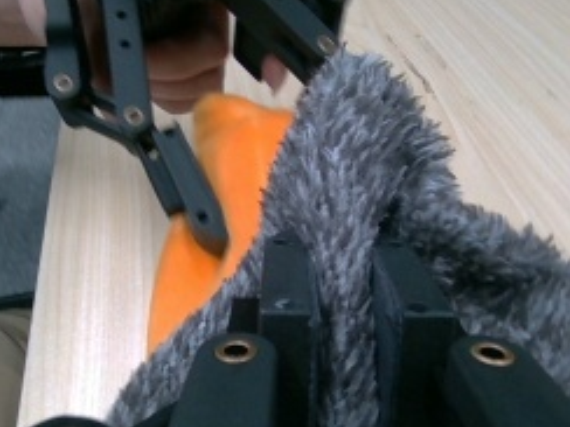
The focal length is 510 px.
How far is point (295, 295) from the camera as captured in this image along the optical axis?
0.239 feet

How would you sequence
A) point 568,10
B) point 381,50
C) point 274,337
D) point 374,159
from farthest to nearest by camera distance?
point 568,10
point 381,50
point 374,159
point 274,337

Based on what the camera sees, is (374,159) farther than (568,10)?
No

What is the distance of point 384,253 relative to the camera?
83mm

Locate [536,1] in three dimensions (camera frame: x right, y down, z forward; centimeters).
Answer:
(22.8, -19.3, 46.8)

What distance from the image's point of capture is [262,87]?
379 mm

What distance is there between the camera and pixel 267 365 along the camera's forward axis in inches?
2.44

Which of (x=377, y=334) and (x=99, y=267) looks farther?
(x=99, y=267)

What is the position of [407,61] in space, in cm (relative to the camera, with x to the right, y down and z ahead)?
(9.5, -11.8, 40.0)

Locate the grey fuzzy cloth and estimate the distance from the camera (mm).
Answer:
[491, 292], 97 mm

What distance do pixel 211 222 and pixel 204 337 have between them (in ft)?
0.144

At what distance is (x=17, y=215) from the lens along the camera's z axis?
1.248m

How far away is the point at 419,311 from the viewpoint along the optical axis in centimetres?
6.9

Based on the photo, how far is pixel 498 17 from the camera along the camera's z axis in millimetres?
449

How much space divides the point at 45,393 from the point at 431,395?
199 mm

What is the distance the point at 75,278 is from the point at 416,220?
0.710 ft

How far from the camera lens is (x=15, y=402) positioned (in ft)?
0.975
